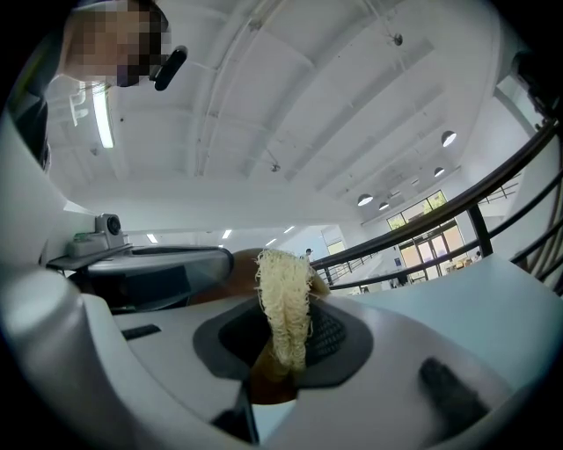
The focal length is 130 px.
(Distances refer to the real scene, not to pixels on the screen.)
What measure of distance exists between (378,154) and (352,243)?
3904 millimetres

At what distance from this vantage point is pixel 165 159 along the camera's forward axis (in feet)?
6.321

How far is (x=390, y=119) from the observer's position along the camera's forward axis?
2.490 meters

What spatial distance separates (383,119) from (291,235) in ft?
18.628

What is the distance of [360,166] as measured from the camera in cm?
411.9

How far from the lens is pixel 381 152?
356.2 cm

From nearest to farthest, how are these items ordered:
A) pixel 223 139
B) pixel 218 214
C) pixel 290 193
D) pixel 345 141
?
pixel 223 139 → pixel 218 214 → pixel 345 141 → pixel 290 193

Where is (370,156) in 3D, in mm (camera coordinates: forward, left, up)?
(3666, -2884, 2329)

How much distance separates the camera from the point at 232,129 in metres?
2.111

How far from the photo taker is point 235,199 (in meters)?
3.039

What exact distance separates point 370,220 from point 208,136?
7533 millimetres

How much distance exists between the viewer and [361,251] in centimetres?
70.4

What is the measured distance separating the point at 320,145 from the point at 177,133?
3190 millimetres

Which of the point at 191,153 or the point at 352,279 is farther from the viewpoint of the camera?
the point at 352,279

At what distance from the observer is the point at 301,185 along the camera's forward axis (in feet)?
15.325

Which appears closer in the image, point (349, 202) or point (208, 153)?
point (208, 153)

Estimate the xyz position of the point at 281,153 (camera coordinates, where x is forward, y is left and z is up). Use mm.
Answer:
(3191, 44, 1879)

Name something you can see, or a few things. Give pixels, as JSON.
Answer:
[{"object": "bowl", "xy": [231, 279]}]
